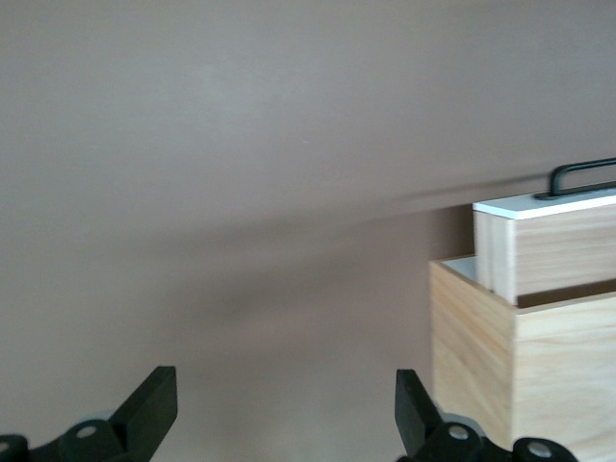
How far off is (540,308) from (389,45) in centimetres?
37.5

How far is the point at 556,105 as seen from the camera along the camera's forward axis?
0.558 meters

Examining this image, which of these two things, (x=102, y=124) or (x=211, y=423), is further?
(x=211, y=423)

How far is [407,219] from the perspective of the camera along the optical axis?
561 millimetres

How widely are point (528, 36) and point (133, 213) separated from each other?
603 millimetres

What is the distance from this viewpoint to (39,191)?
469 mm

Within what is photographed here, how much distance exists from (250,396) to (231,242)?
254 millimetres

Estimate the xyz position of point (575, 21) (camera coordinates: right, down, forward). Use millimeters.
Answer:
(378, -306, 531)

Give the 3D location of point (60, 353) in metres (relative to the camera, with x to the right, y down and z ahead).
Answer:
(-0.355, 0.168, 0.523)

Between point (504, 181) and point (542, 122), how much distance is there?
102 mm

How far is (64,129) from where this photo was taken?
0.457 m

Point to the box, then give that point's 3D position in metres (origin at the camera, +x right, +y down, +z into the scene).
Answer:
(519,374), at (0.229, 0.154, 0.407)

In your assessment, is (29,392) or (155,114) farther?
(29,392)

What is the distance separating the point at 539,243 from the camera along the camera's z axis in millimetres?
423

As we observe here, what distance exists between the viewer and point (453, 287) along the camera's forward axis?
52.4 cm

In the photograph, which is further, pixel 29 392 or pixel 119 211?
pixel 29 392

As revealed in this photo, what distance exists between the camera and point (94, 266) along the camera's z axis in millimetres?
502

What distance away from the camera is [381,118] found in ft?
1.700
